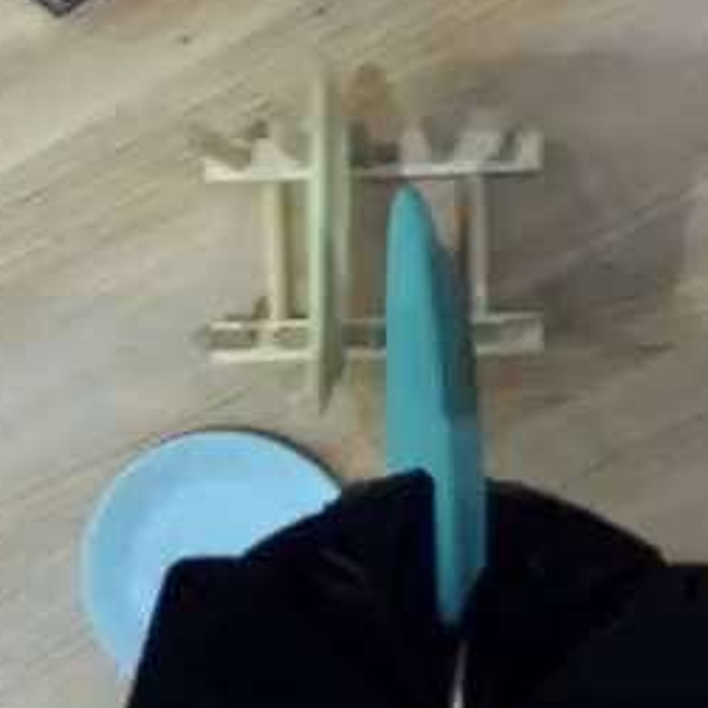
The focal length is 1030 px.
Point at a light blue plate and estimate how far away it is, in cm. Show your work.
Pixel: (221, 486)
Endpoints: (87, 607), (279, 440)
Apparent size = √((279 - 87)² + (607 - 440)²) = 254 px
Real size ≈ 10.4 cm
Distance = focal length × real size / apparent size = 1030 × 10.4 / 254 = 42.2 cm
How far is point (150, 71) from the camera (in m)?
0.40
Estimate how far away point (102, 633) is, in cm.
41.5
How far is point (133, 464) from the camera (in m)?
0.41
